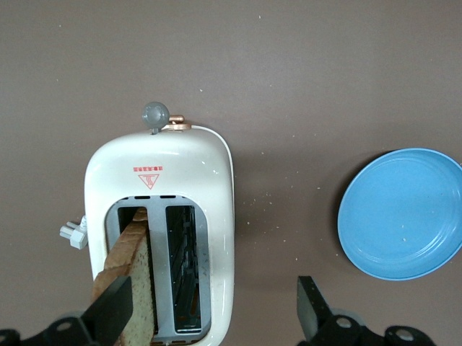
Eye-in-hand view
Suppose the left side of the image were blacked out. Would the blue plate at pixel [404, 213] be hidden? Answer: no
Suppose the image is mirrored across its horizontal midline. Is the blue plate at pixel [404, 213] then left or right of centre? Answer: right
To slide the toaster to the horizontal centre of the photo, which way should it move, right or left? Answer: right
Starting from the centre of the picture, which direction leads away from the toaster, left or right? Answer: right
